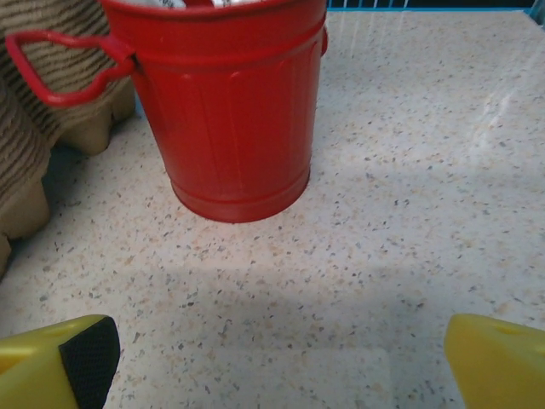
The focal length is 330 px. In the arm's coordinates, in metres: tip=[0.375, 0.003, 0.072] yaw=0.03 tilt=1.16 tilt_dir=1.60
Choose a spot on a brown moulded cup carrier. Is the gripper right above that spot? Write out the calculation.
Brown moulded cup carrier: pixel (34, 162)
Going straight down, the gripper lands at: (278, 385)
Offset right in the picture ~ -0.113 m
Offset up in the picture ~ 0.081 m
Picture right, in the arm's axes = (cos(yaw), sin(yaw)) = (cos(0.03), sin(0.03)) = (1.000, 0.030)
Picture up, in the arm's axes = (-sin(yaw), cos(yaw)) = (-0.030, 1.000)
Move = offset right * picture right + offset up * picture up = -0.113 * (1.000, 0.030) + 0.081 * (-0.030, 1.000) = (-0.115, 0.078) m
Goal = tip + move = (0.375, 0.003) + (-0.115, 0.078) = (0.260, 0.081) m
Length of the move = sqrt((-0.115)**2 + 0.078**2) = 0.139 m
Lined up (within 0.02 m)? 0.139 >= 0.02, so no
